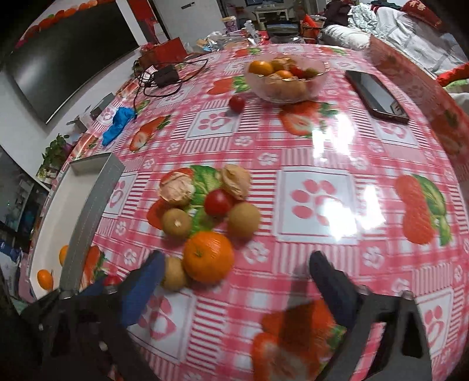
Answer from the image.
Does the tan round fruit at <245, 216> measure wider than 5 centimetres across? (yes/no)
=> no
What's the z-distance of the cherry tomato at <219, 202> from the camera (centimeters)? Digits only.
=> 14.2
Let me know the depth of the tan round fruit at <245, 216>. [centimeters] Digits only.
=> 12.6
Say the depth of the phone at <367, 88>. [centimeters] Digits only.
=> 19.4
